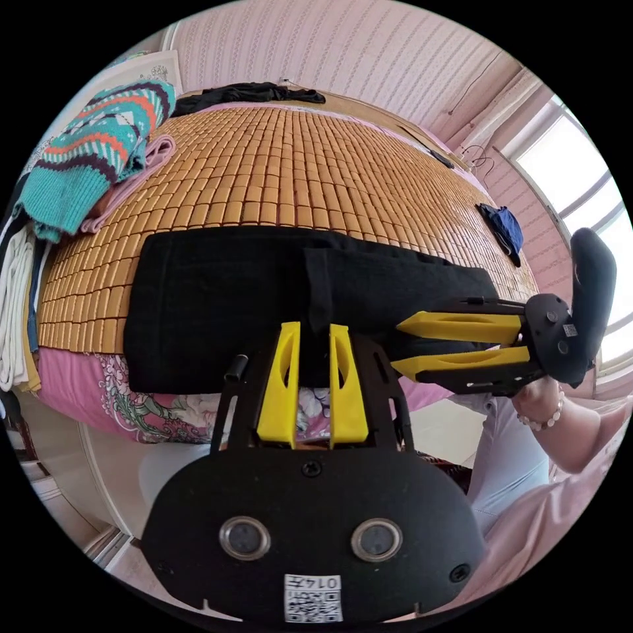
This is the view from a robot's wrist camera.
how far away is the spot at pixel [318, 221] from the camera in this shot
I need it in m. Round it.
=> Maybe 0.27 m.
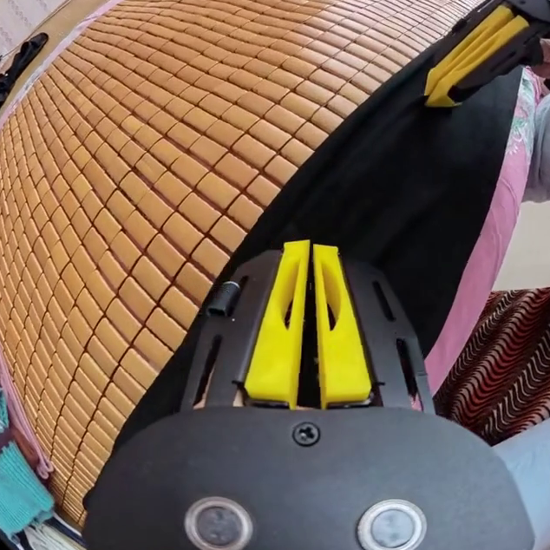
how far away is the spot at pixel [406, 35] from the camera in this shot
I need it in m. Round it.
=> Maybe 0.22 m.
